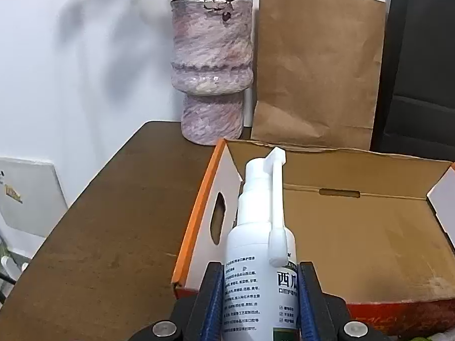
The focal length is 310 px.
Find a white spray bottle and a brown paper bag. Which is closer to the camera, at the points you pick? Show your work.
White spray bottle: at (260, 307), depth ≈ 9.7 cm
Brown paper bag: at (318, 60), depth ≈ 44.8 cm
Depths: 9.7 < 44.8
Answer: white spray bottle
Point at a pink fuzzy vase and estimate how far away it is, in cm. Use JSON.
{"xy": [212, 58], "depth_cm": 40.4}
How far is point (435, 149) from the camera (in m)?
0.449
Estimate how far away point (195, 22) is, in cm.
37.6
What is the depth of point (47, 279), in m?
0.264
